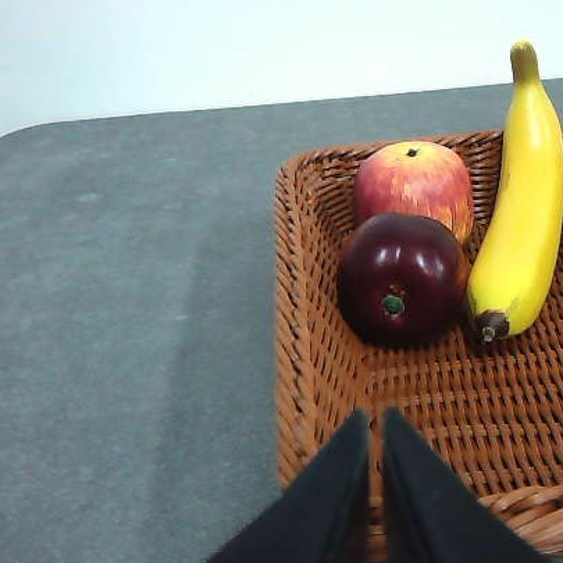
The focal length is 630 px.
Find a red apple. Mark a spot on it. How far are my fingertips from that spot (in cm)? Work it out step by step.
Where the fingertips would meet: at (380, 427), depth ≈ 12.3 cm
Red apple: at (413, 177), depth ≈ 34.1 cm
Ahead = object depth − fingertip depth = 34.1 − 12.3 = 21.8 cm
Right of the fingertips ≈ 1.9 cm
Down from the fingertips ≈ -8.3 cm
Distance = √(ahead² + right² + down²) = √(21.8² + 1.9² + (-8.3)²) = 23.4 cm
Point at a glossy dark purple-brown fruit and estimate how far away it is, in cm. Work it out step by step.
Location: (403, 262)
Edges: (395, 344), (409, 214)
Apparent span = √((409 − 395)² + (344 − 214)²) = 131 px
Actual span ≈ 6.3 cm
Distance = focal length × actual span / apparent span = 630 × 6.3 / 131 = 30.3 cm
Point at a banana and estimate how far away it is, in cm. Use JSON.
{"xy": [509, 281], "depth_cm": 29.2}
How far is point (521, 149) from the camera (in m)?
0.37
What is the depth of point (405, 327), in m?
0.30
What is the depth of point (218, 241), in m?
0.44
